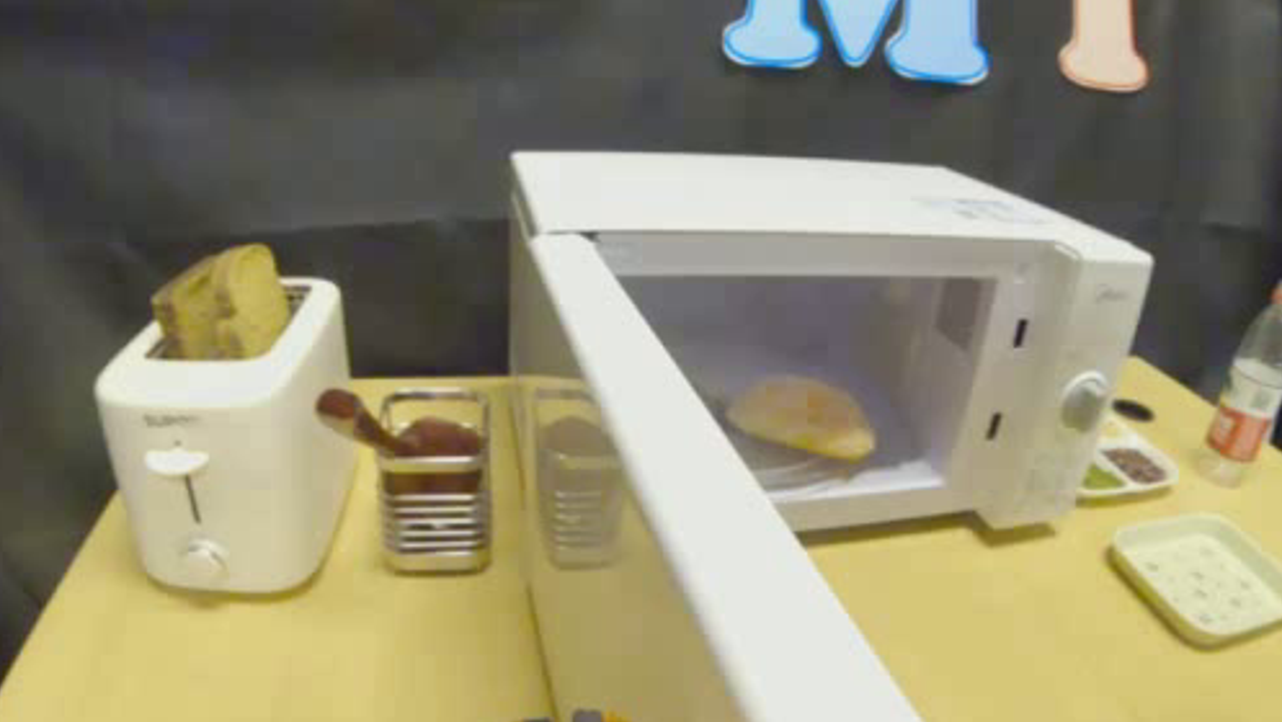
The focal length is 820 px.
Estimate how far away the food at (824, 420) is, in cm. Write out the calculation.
True size ≈ 11.6 cm
Opposite edges: (736, 399), (874, 433)
Size in pixels = √((874 - 736)² + (433 - 399)²) = 142 px
Depth = focal length × true size / size in pixels = 820 × 11.6 / 142 = 67.0 cm
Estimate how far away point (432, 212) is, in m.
0.784
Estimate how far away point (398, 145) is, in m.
0.752
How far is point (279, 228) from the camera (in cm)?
74.7
